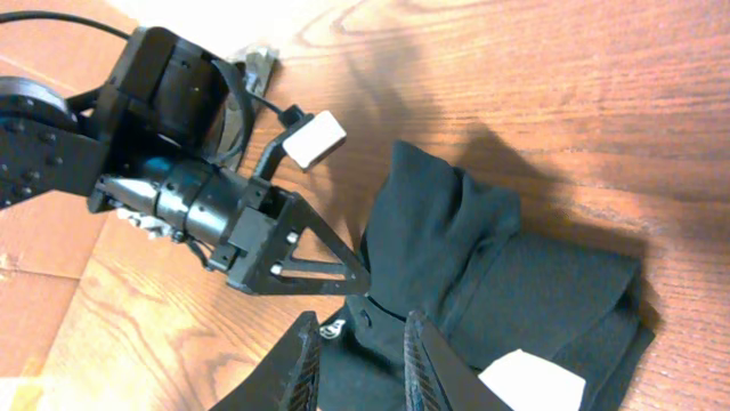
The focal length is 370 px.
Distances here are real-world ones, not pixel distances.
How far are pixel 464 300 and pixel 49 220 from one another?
0.92 metres

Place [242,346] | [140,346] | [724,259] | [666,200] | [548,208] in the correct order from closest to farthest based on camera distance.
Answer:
[724,259] < [666,200] < [548,208] < [242,346] < [140,346]

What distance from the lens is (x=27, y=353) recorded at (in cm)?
77.3

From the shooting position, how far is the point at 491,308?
205mm

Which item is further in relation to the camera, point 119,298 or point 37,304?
point 37,304

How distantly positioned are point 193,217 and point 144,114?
0.07m

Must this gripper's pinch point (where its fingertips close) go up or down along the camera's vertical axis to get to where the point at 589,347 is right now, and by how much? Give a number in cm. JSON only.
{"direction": "down", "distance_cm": 3.9}

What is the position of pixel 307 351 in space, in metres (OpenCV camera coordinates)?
(-0.012, 0.032, 0.079)

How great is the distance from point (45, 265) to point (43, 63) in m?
0.42

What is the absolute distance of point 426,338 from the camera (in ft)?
0.26

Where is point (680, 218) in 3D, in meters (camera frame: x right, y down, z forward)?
(0.182, 0.008, 0.209)

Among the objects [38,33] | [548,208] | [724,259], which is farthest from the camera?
[38,33]

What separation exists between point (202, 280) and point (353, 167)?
0.27 metres

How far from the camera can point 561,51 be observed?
0.29m

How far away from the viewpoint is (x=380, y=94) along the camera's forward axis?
0.40 metres

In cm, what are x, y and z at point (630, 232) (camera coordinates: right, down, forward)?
(16.2, 1.7, 22.2)

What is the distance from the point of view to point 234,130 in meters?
0.54

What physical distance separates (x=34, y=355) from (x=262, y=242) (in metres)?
0.90

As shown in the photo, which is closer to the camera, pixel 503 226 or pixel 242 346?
pixel 503 226

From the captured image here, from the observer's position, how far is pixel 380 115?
1.288 ft

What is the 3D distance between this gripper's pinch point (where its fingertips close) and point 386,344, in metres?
0.16

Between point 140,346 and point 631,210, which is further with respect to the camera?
point 140,346

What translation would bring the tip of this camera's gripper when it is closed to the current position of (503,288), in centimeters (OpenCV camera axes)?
(7.8, 1.2, 10.8)

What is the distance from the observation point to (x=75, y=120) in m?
0.21

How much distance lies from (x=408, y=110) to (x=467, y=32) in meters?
0.09

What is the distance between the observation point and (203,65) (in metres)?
0.25

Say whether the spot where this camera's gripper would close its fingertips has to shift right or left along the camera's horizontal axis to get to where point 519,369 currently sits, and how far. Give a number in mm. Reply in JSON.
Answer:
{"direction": "right", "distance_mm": 83}
